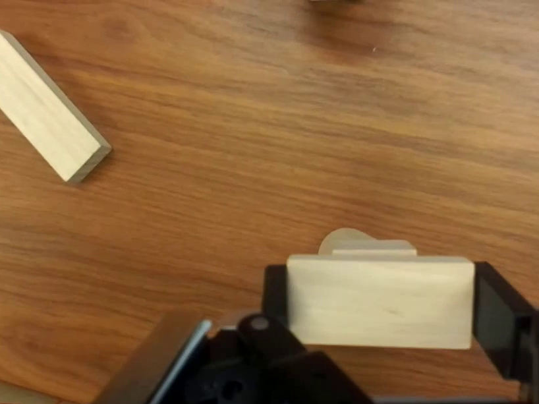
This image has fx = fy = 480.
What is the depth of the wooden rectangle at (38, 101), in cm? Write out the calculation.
Actual span ≈ 3.3 cm
Edges: (14, 123), (57, 85)
Span in the image = √((57 - 14)² + (123 - 85)²) = 57 px
Depth = focal length × actual span / span in the image = 480 × 3.3 / 57 = 27.8 cm
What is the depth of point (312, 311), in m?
0.165
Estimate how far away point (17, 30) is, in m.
0.287
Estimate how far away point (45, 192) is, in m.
0.294
